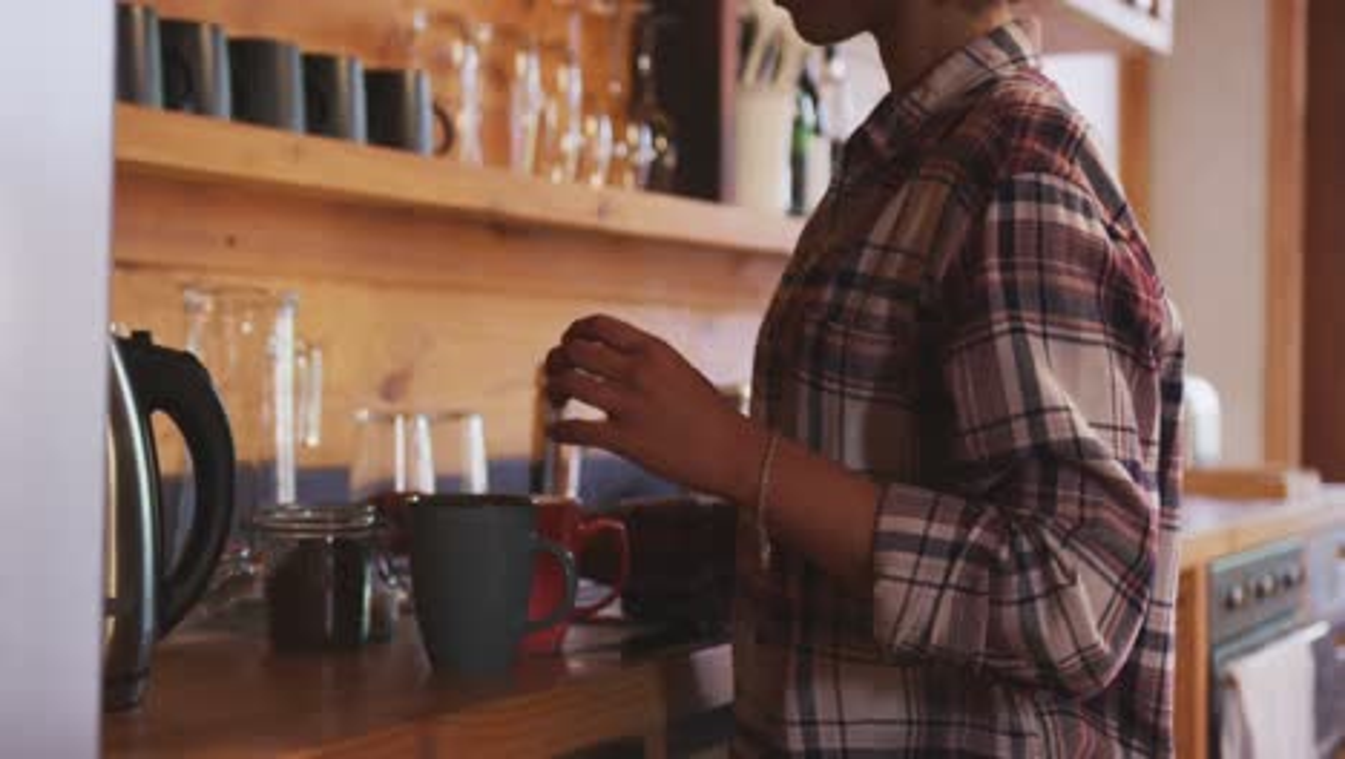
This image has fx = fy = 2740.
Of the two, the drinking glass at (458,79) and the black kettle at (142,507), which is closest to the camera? black kettle
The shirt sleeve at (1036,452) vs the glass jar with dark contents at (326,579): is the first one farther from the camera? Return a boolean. false
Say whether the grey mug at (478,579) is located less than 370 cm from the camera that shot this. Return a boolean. true
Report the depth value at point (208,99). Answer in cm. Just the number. 203
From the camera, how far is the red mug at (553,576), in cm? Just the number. 176
